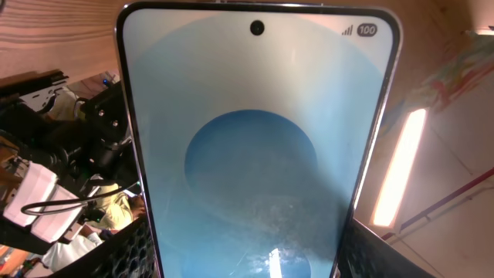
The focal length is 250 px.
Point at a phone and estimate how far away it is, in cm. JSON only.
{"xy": [256, 78], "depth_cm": 6.6}
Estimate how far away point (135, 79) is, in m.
0.067
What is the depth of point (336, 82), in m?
0.066
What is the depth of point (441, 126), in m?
1.996
